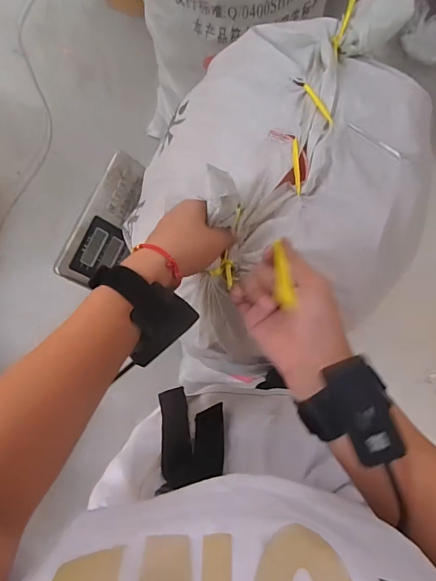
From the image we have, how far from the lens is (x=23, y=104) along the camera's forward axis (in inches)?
60.69

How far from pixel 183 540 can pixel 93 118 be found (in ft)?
5.089

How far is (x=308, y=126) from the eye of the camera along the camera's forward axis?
44.6 cm

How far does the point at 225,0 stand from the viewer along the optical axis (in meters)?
0.782

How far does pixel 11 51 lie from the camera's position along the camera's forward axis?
155.3 cm

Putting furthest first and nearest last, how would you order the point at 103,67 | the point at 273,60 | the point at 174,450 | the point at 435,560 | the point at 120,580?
the point at 103,67, the point at 273,60, the point at 174,450, the point at 435,560, the point at 120,580

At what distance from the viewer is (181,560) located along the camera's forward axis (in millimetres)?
202

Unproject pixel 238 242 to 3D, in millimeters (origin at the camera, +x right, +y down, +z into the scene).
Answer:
(22, -50, 413)

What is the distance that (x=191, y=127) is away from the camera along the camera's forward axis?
520mm

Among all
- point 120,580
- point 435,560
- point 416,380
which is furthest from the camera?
point 416,380

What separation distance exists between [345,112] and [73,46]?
1.434 meters

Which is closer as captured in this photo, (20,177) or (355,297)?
(355,297)

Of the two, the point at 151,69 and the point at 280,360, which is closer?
the point at 280,360

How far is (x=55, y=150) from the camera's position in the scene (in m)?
1.454

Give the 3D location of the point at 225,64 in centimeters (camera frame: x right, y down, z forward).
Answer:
(1.1, -29.9, 53.0)

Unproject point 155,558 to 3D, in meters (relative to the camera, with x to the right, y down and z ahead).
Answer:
(-0.031, 0.135, 0.201)

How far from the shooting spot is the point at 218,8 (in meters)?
0.803

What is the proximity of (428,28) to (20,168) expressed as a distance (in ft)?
5.222

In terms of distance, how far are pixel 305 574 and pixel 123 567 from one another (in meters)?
0.090

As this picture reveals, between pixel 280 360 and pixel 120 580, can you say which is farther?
pixel 280 360

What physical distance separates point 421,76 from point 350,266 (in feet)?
4.827

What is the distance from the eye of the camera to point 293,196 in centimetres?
42.8

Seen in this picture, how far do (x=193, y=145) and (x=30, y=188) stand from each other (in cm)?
111.4
